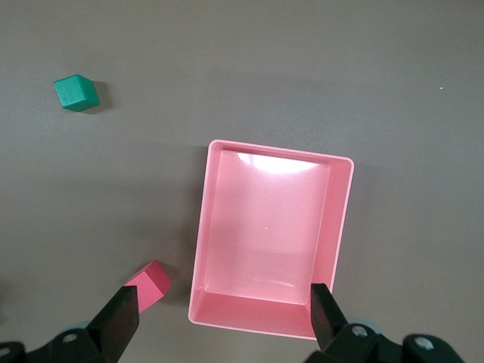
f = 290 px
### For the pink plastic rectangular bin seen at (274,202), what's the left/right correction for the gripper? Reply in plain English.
The lateral shift required before the jaws line up with the pink plastic rectangular bin seen at (274,202) is 0.076 m right.

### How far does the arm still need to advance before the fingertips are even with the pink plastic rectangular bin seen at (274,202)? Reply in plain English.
Measured along the approach axis, the fingertips are short of the pink plastic rectangular bin seen at (274,202) by 0.416 m.

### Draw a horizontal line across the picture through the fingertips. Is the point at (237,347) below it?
Yes.

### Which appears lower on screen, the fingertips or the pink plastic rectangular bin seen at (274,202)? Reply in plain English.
The fingertips are lower in the image.

